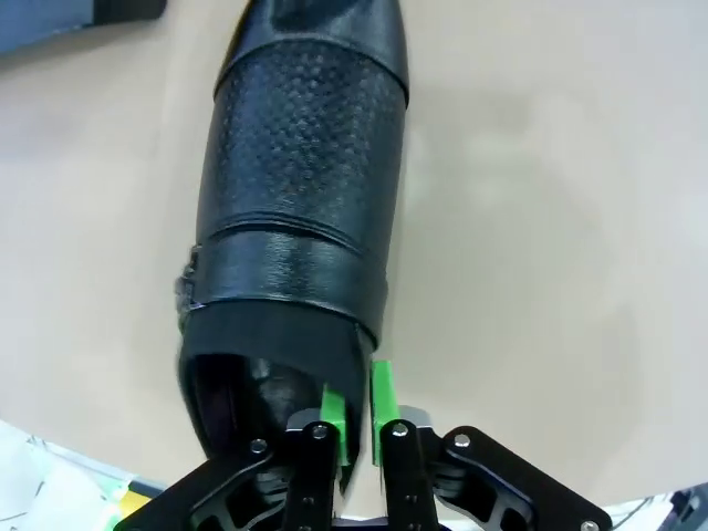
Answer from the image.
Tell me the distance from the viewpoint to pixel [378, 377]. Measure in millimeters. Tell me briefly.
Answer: Pixel [378, 377] has a depth from the camera of 125 millimeters.
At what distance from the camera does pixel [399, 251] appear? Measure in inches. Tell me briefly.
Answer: Along the camera's viewing axis, pixel [399, 251] is 7.8 inches out.
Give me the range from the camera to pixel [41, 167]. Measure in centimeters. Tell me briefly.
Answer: The range from the camera to pixel [41, 167] is 20.0 centimeters.
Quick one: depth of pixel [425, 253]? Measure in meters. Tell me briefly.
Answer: Pixel [425, 253] appears at a camera distance of 0.197 meters.
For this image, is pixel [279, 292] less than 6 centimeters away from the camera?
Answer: No
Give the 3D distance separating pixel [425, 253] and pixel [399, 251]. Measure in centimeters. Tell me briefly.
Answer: In the real scene, pixel [425, 253] and pixel [399, 251] are separated by 1.3 centimeters, point to point.
